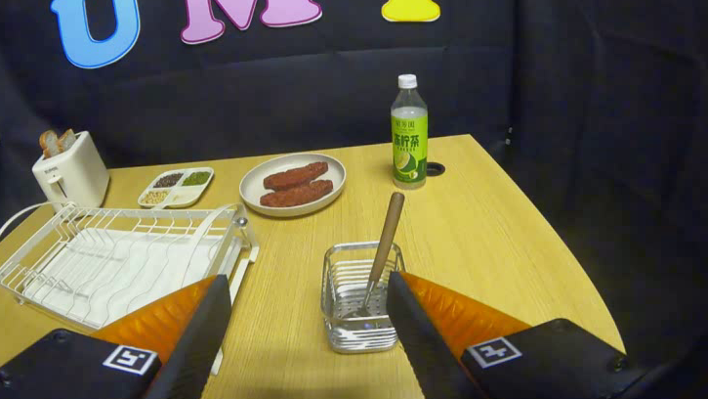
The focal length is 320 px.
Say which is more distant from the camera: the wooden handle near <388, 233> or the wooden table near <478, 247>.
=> The farther one is the wooden table.
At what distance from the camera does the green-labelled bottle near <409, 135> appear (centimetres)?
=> Somewhere near 49 centimeters.
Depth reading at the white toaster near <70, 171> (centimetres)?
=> It's about 46 centimeters away.
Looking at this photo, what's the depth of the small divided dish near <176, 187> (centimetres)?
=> Roughly 60 centimeters from the viewpoint.
